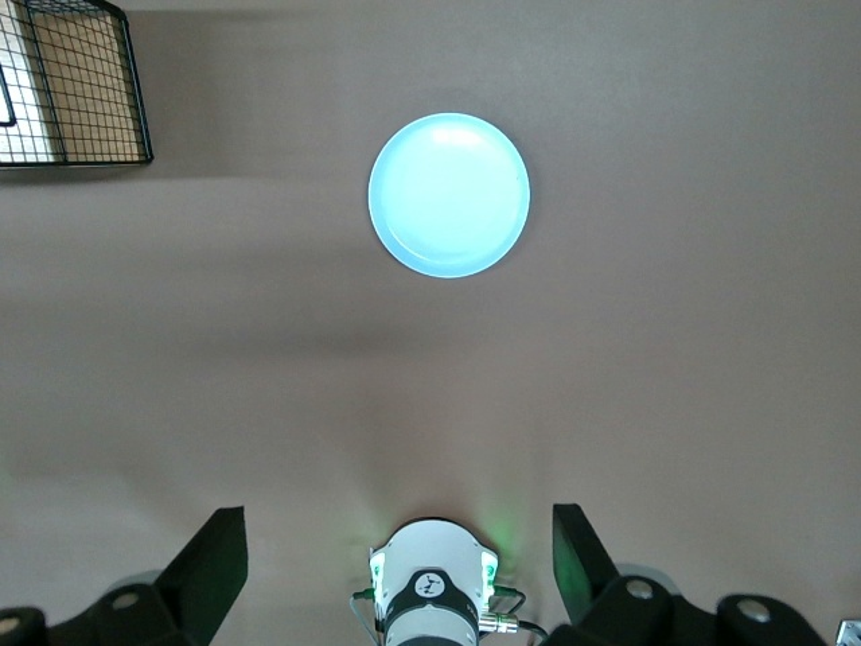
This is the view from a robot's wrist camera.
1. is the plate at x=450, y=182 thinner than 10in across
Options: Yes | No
Yes
